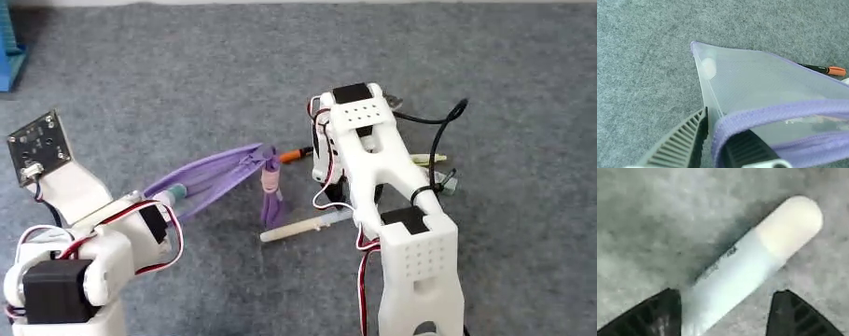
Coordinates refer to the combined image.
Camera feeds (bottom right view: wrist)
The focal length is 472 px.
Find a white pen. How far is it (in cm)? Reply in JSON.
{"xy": [742, 266], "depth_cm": 11.7}
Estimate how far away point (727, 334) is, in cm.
14.4
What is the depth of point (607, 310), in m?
0.129
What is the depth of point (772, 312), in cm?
12.0
